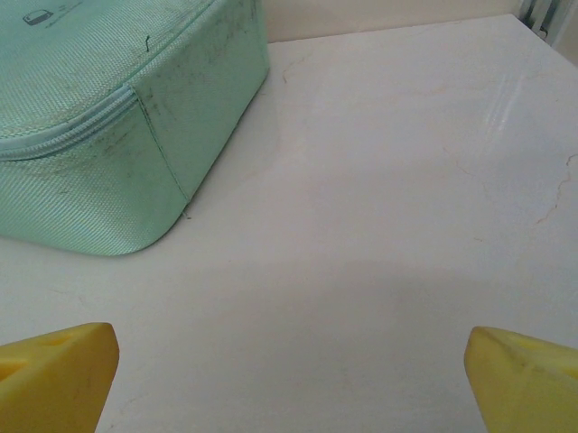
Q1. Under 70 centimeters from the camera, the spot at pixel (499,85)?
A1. Yes.

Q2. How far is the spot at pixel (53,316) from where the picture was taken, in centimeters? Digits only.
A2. 18.7

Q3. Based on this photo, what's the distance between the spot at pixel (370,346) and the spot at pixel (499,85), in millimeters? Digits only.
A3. 248

